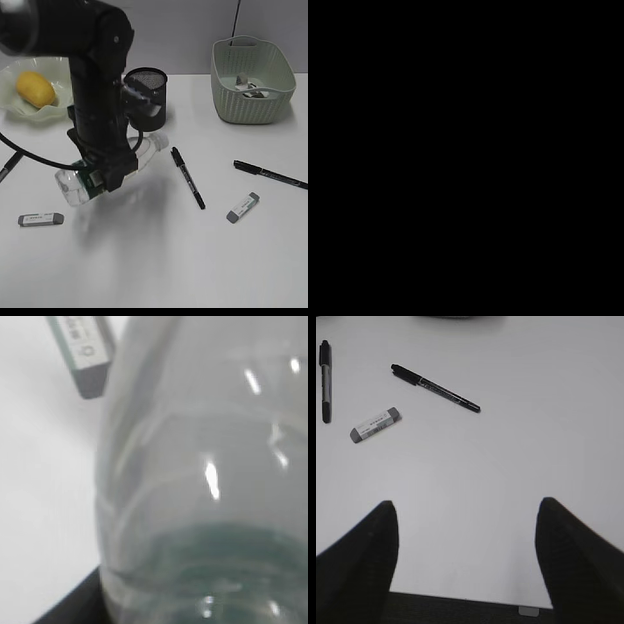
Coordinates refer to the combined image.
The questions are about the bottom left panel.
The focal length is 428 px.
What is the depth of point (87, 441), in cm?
17.3
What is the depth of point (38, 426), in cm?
17.3
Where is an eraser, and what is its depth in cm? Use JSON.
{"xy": [78, 335], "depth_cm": 16.1}
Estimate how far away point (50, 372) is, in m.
0.16
